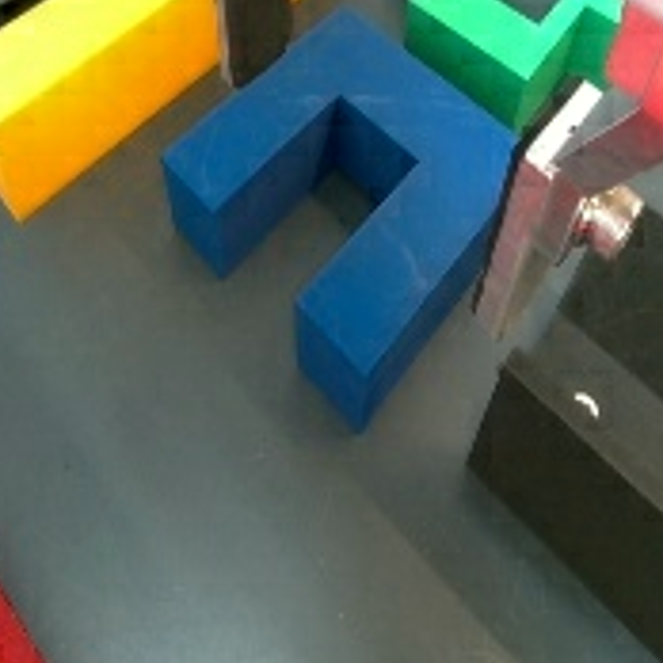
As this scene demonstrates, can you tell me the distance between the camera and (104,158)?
25.4 centimetres

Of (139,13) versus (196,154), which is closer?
(196,154)

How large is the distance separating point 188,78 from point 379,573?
18.6 cm

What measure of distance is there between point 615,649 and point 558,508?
3.6 cm

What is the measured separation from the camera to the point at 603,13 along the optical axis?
260mm

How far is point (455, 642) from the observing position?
7.01 inches

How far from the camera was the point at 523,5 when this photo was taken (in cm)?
30.9

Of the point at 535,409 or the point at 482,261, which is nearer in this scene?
the point at 535,409

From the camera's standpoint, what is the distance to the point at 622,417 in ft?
0.663

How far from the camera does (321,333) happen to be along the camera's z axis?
18.7 centimetres

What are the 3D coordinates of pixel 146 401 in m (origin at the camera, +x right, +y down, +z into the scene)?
(-0.064, 0.018, 0.206)

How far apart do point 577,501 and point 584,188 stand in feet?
0.274

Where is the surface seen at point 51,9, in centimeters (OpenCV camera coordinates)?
(-11.5, -9.9, 23.7)

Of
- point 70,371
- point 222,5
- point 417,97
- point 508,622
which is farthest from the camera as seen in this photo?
point 417,97

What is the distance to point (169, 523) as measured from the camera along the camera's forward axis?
0.189 metres

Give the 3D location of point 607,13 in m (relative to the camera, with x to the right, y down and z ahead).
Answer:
(0.124, -0.107, 0.260)

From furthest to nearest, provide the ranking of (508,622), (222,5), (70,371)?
(70,371) → (508,622) → (222,5)

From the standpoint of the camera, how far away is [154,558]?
185 mm

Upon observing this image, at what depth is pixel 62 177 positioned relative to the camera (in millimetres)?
243

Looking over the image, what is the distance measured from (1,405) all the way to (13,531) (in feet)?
0.117

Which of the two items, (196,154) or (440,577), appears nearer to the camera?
(440,577)

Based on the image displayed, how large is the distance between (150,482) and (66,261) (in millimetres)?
81

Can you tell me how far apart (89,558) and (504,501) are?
131mm
